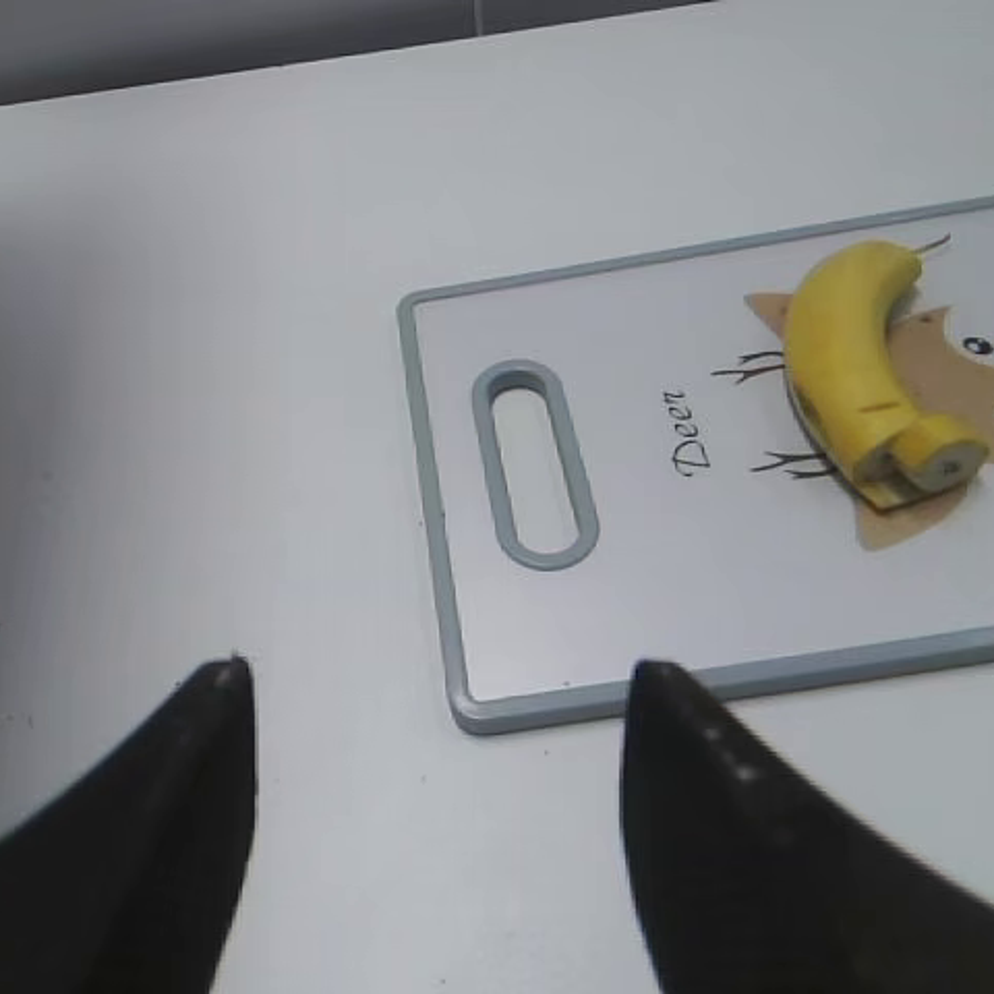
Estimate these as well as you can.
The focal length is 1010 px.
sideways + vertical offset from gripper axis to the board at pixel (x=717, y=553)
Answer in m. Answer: 0.108 meters to the right, 0.091 meters down
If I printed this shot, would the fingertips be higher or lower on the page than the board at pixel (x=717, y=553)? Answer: Lower
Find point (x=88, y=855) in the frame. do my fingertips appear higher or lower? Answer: Higher
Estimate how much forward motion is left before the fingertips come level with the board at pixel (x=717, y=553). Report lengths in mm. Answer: Approx. 245 millimeters
